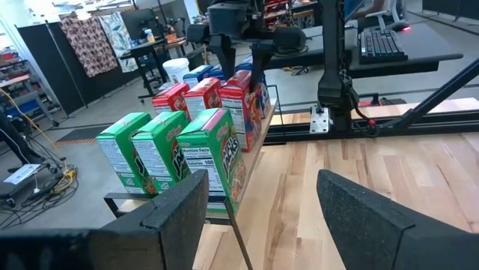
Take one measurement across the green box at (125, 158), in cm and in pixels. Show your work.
Actual size ≈ 11.5 cm
Opposite edges: (123, 118), (128, 192)
Size in the image = √((128 − 123)² + (192 − 118)²) = 74 px
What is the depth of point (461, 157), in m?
0.501
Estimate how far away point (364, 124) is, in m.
0.661
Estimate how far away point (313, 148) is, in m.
0.654
